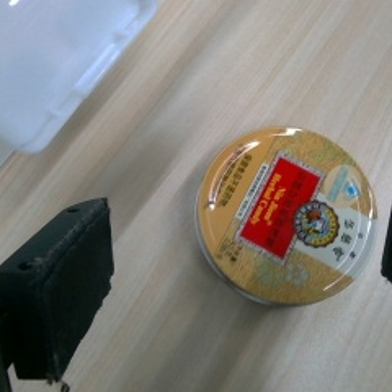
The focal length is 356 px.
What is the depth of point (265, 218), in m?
0.14
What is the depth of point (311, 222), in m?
0.14
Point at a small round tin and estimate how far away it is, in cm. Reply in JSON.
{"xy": [284, 214], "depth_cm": 13.6}
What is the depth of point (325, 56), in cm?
18.6
